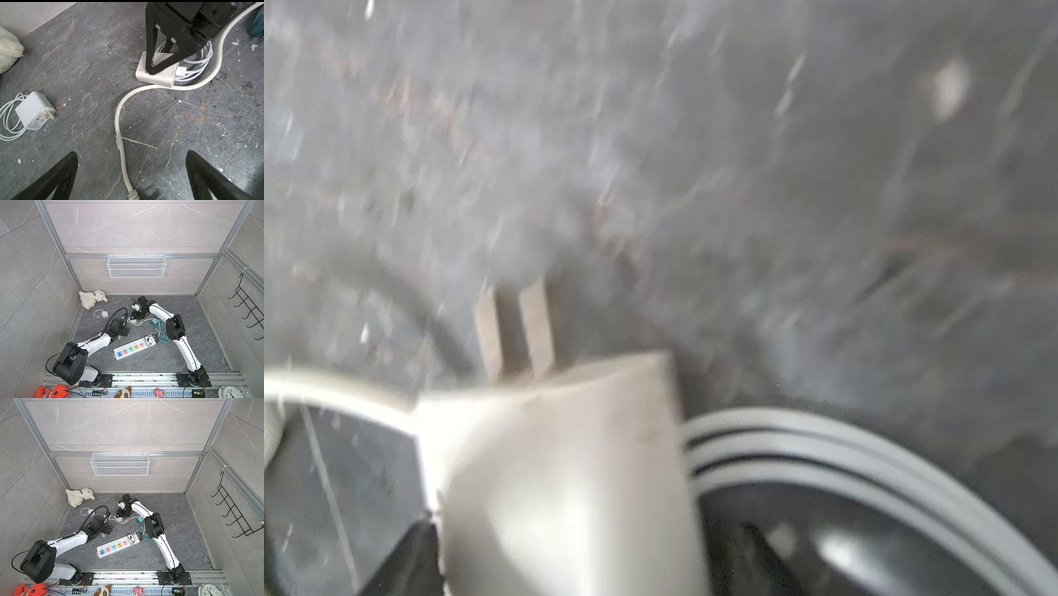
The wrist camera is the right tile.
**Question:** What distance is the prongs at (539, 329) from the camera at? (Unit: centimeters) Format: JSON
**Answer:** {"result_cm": 11.5}

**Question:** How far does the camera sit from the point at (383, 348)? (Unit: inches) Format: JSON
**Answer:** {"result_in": 5.6}

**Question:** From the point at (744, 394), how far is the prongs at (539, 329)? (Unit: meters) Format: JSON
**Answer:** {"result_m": 0.043}

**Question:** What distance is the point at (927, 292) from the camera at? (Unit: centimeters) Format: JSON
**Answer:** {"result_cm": 8.1}

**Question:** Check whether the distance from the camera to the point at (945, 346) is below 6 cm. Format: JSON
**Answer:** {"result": false}

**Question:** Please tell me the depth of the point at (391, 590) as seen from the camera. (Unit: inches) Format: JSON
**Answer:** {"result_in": 2.9}

